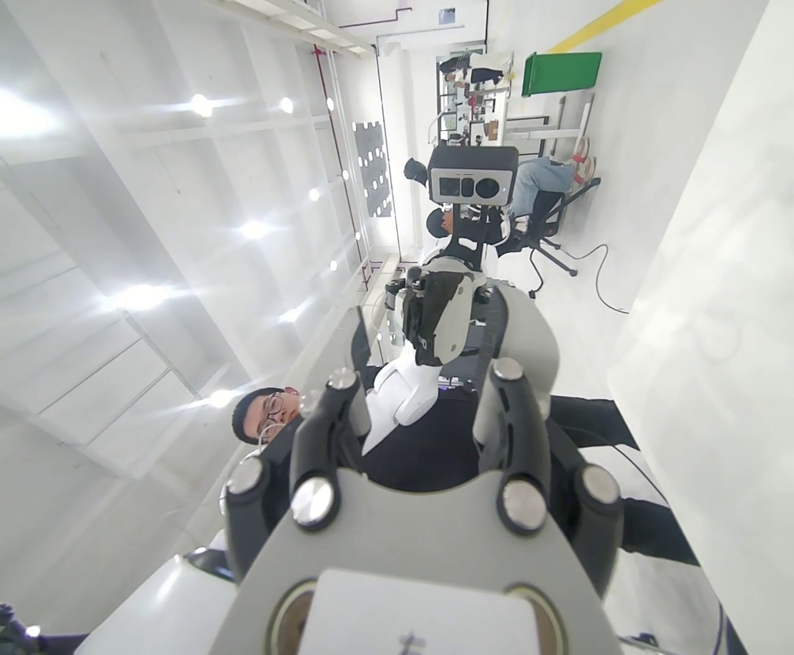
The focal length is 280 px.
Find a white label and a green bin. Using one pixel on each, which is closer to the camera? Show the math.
White label: at (360, 613), depth ~ 4.4 cm
Green bin: at (566, 71), depth ~ 188.6 cm
Compare the depths: 4.4 < 188.6
Answer: white label
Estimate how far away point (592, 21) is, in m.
1.985
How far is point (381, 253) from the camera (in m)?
7.678
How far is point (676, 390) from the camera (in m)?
0.316
